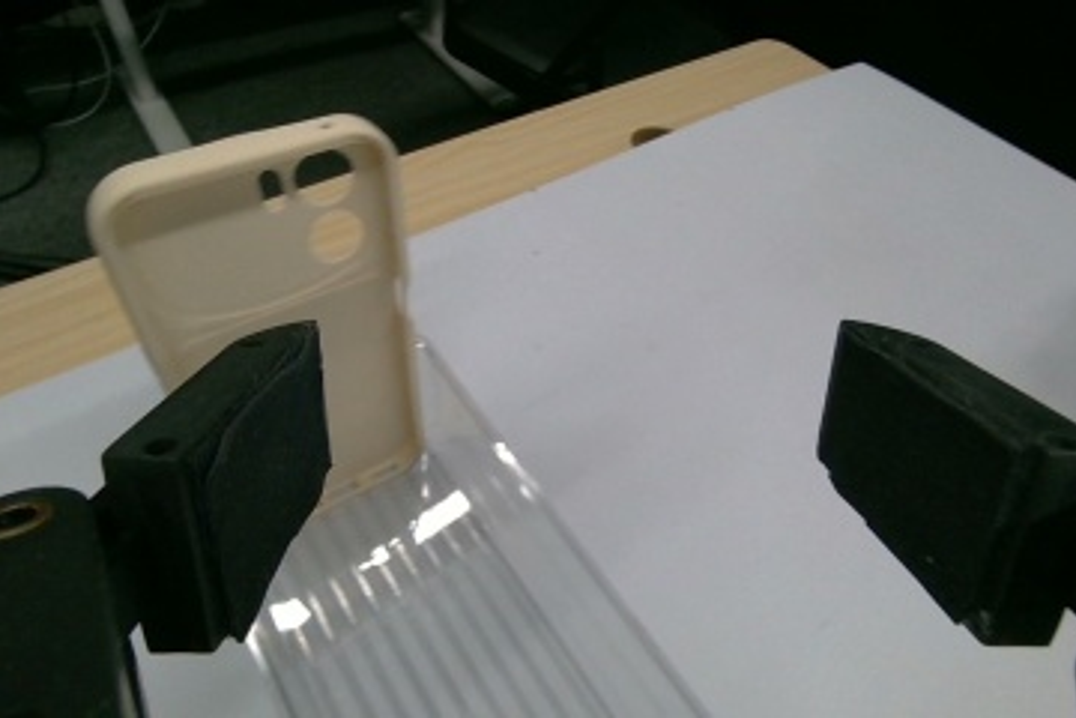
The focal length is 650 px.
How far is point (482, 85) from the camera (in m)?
1.64
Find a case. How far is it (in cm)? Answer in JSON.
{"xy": [252, 270], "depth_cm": 19.8}
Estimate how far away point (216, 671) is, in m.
0.24
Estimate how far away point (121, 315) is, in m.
0.36
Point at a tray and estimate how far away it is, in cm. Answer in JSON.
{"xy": [467, 614], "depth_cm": 26.4}
